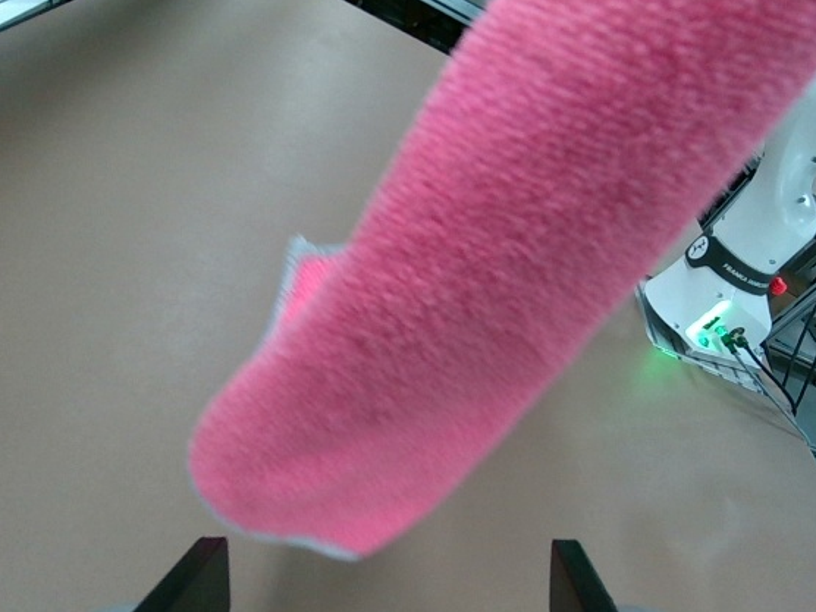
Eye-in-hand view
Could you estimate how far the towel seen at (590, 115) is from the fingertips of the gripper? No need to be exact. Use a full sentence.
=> Measured at the fingertips, my distance to the towel is 137 millimetres.
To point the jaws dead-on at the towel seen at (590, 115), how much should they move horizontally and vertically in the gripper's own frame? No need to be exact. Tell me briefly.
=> Move the gripper 56 millimetres right and 125 millimetres up.
